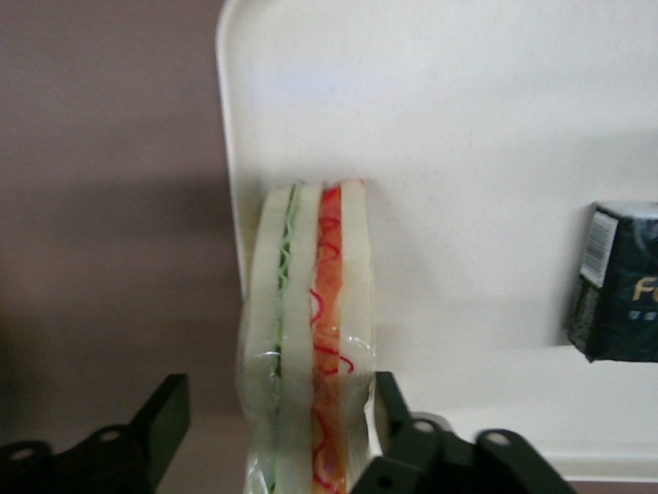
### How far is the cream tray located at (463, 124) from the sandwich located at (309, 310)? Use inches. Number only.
4

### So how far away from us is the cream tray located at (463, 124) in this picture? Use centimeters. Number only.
18

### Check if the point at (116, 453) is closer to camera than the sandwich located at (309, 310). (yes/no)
yes

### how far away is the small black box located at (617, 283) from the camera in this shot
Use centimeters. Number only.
18

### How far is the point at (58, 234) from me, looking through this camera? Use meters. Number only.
0.21

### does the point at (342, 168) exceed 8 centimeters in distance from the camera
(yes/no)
yes

